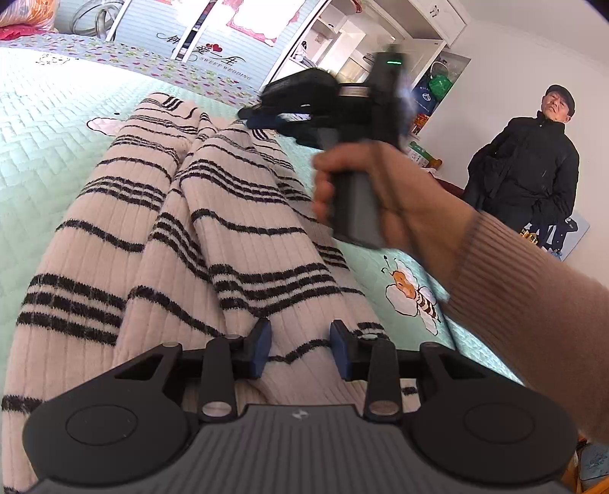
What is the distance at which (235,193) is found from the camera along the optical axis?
200 mm

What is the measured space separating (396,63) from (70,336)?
0.922 ft

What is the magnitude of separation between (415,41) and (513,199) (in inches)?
96.71

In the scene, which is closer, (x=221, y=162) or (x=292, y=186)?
(x=221, y=162)

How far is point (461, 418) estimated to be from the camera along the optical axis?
51 mm

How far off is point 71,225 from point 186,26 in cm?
228.3

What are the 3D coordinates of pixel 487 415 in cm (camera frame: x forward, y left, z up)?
(4.9, -4.5, -3.8)

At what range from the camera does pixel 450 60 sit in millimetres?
2082

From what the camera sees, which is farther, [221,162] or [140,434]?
[221,162]

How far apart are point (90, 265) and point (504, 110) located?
8.465ft

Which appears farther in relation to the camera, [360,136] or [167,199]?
[360,136]

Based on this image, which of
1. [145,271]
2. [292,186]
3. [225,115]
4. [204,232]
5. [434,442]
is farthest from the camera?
[225,115]

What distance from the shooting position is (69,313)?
8.1cm

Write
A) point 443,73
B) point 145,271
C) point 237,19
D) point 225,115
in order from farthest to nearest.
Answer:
point 443,73, point 237,19, point 225,115, point 145,271

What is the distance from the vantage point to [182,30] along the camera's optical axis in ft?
4.78

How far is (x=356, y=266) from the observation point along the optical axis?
310 mm

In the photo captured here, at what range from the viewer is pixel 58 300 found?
0.08 m

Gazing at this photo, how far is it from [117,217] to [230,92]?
970 millimetres

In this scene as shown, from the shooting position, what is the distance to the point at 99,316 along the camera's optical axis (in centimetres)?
9.0

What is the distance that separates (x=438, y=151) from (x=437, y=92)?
0.68 metres

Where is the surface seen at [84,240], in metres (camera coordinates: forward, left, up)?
(0.105, 0.101, 0.008)

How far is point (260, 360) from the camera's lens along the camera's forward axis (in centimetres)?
10.2

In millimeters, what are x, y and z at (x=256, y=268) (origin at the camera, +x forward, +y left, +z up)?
(161, 24, -6)
